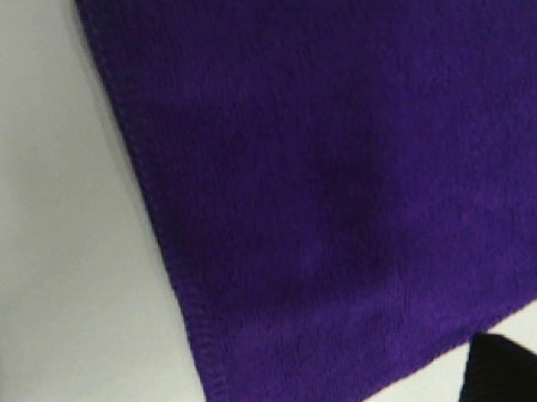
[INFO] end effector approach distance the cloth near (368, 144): 40 mm
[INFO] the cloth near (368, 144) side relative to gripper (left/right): right
